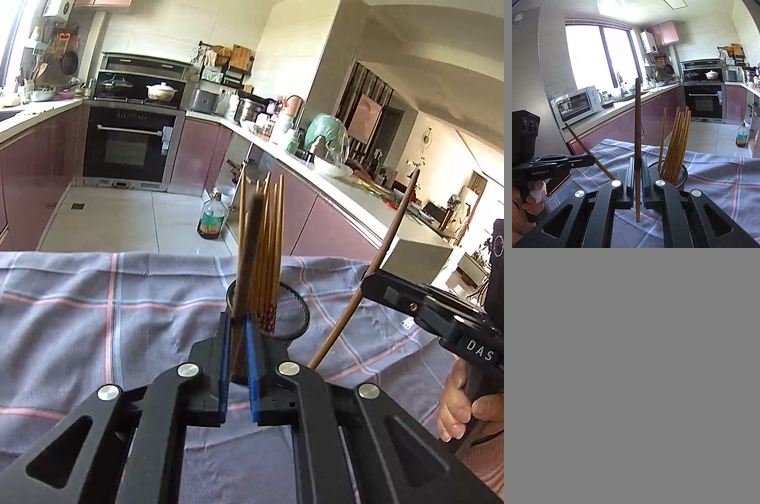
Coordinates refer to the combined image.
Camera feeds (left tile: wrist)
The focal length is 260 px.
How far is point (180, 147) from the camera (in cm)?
210.2
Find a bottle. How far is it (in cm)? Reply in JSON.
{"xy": [212, 223], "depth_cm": 182.7}
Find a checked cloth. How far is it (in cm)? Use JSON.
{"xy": [45, 317], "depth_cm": 23.9}
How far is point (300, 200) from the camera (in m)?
1.127
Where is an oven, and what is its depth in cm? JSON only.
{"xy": [131, 149], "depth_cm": 197.7}
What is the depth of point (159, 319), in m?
0.307
